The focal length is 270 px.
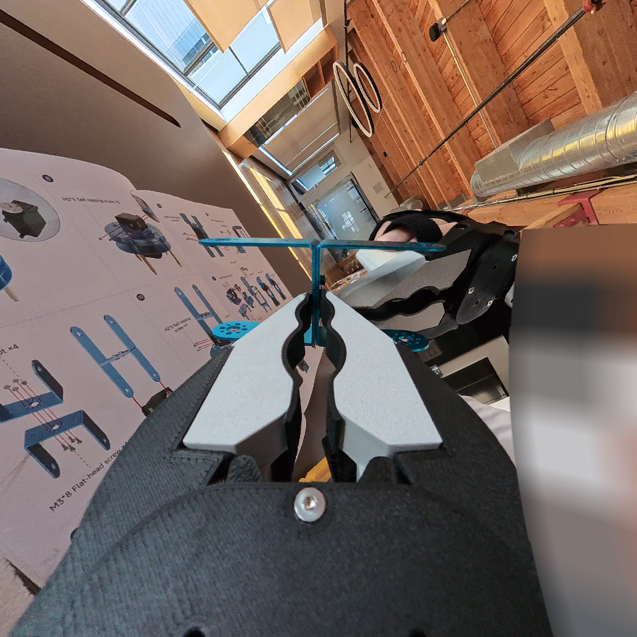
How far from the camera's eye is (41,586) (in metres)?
0.09

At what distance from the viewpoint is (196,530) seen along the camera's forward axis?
0.05 meters

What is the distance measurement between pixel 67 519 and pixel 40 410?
0.154 ft

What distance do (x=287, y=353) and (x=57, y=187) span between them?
201 millimetres

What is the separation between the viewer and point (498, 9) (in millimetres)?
2477

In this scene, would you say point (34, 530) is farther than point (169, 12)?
No

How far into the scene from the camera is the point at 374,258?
18.1cm

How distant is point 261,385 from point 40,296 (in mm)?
144

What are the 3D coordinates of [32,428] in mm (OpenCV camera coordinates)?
(-121, 46, 113)

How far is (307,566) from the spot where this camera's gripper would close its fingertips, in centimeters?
12.2

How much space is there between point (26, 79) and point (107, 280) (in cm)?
19.5

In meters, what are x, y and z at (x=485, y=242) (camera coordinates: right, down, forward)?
(0.112, -0.051, 0.179)

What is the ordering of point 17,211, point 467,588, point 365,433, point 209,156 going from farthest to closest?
point 209,156 > point 17,211 > point 365,433 > point 467,588

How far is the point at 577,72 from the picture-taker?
1864mm

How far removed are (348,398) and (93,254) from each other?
0.19 meters

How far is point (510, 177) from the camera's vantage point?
97.19 inches

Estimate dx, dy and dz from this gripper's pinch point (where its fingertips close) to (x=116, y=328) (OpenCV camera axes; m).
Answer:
(-0.122, 0.021, 0.010)

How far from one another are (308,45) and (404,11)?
1.89 m

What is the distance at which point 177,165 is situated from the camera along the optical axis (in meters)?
0.37

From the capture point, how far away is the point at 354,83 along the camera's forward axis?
271.3 centimetres

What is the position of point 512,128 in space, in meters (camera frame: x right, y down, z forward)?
(2.121, -2.073, 2.922)

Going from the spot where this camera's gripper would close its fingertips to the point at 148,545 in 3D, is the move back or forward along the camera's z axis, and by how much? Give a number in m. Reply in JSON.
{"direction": "back", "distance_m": 0.107}

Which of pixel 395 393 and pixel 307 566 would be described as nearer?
pixel 307 566

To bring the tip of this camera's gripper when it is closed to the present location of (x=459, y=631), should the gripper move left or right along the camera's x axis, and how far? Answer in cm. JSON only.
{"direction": "right", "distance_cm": 2.0}

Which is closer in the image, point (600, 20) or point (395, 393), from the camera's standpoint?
point (395, 393)

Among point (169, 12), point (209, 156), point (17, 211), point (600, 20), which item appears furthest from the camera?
point (169, 12)

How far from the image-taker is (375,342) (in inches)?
3.80
